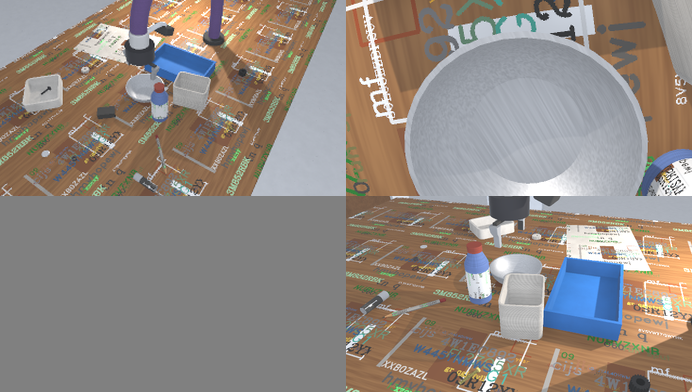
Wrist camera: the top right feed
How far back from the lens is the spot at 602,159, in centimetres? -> Estimated at 20.4 cm.
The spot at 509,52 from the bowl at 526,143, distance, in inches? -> Somewhere around 2.3 in.
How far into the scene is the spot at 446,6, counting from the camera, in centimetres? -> 20.2 cm, roughly.
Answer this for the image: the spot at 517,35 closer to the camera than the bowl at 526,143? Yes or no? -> yes
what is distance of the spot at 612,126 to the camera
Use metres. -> The camera is 0.196 m from the spot at 612,126.
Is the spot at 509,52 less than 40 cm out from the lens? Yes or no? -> yes
